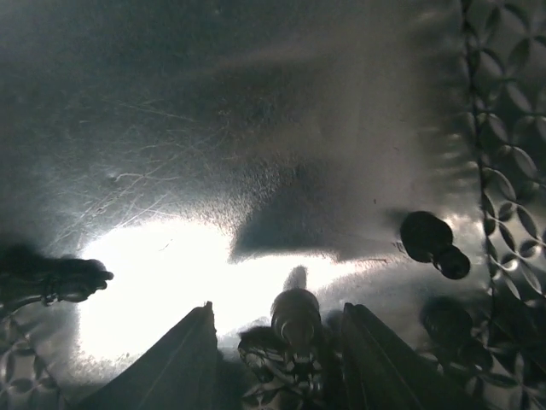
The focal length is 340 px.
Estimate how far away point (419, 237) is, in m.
0.109
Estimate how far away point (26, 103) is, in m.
0.098
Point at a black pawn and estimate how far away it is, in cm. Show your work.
Pixel: (427, 237)
Edge pixels: (402, 225), (469, 262)
Size in pixels = √((469 − 402)² + (262 − 225)²) = 77 px
Actual size ≈ 2.4 cm
Depth = focal length × actual size / size in pixels = 340 × 2.4 / 77 = 10.6 cm
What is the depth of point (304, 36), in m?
0.094
